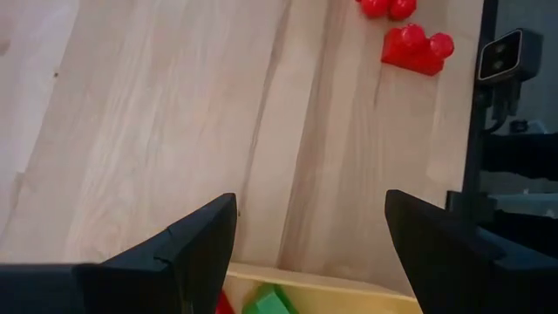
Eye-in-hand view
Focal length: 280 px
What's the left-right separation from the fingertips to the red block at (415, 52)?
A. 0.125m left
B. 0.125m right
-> B
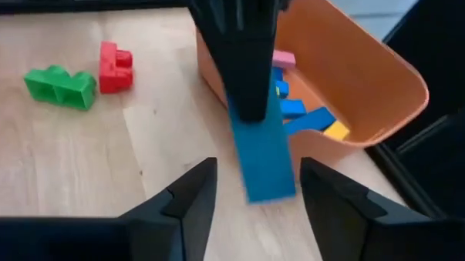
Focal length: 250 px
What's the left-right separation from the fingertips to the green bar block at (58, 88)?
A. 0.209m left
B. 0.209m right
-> A
